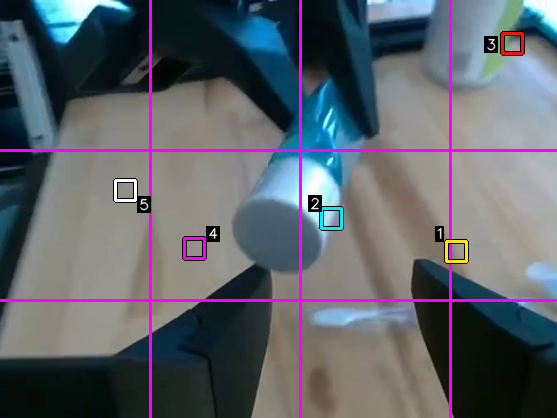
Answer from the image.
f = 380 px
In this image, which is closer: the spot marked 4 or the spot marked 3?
spot marked 4

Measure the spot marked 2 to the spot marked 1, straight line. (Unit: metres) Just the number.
0.297

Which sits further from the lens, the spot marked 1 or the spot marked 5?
spot marked 5

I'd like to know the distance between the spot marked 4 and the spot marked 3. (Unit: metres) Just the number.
0.584

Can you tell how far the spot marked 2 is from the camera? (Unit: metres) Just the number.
0.090

